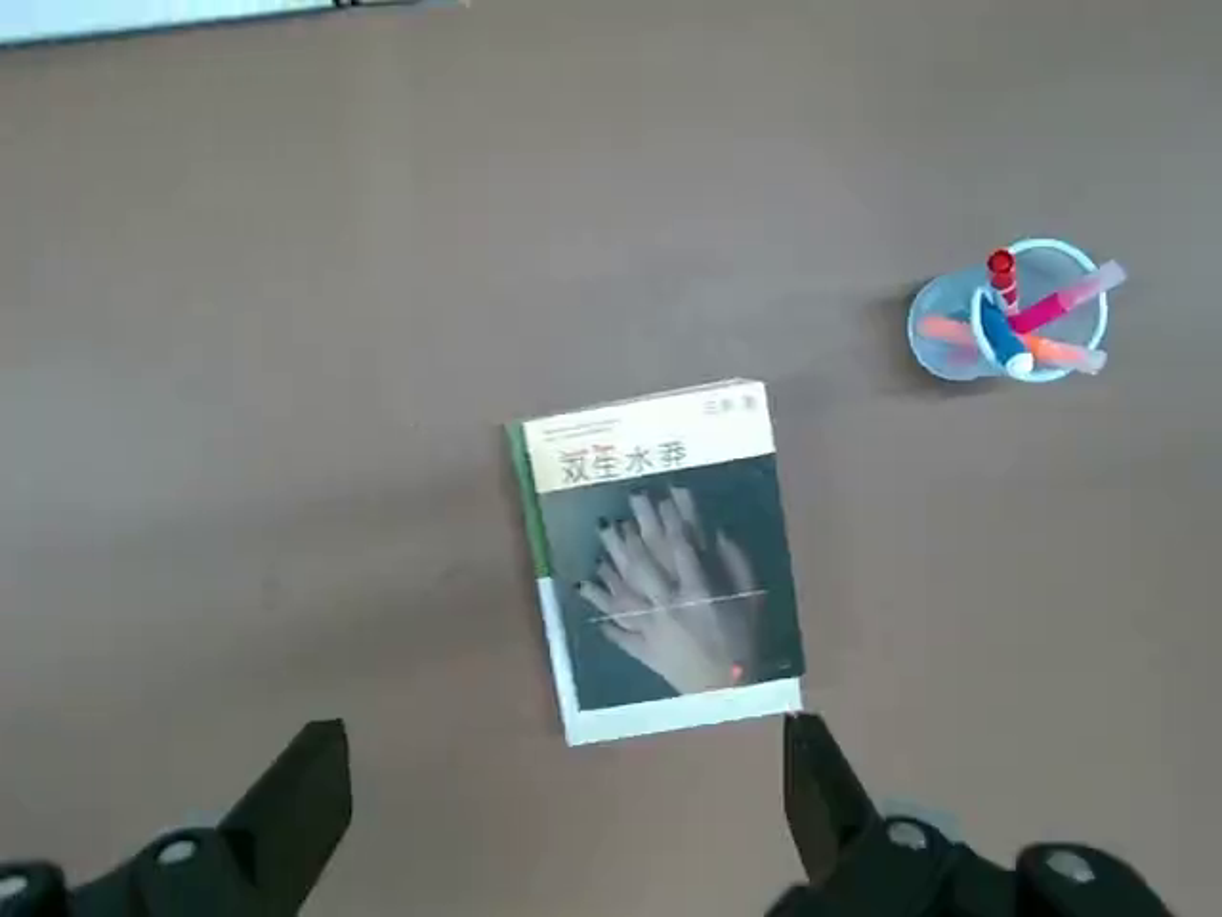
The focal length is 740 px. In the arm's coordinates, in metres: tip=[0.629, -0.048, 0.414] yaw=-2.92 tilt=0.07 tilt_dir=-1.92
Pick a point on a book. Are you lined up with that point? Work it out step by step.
Book: pixel (652, 495)
Spot straight below the gripper: (584, 511)
Gap right in the picture ≈ 0.048 m
Gap up in the picture ≈ 0.011 m
Picture right, in the arm's axes = (cos(yaw), sin(yaw)) = (cos(-2.92), sin(-2.92)) = (-0.976, -0.220)
Picture up, in the arm's axes = (-sin(yaw), cos(yaw)) = (0.220, -0.976)
Move = gap right × picture right + gap up × picture up = 0.048 × (-0.976, -0.220) + 0.011 × (0.220, -0.976) = (-0.044, -0.021) m
Target = tip + move = (0.629, -0.048) + (-0.044, -0.021) = (0.585, -0.069) m
Length of the move = √((-0.044)² + (-0.021)²) = 0.049 m
Lined up (within 0.02 m)? 0.049 ≥ 0.02, so no
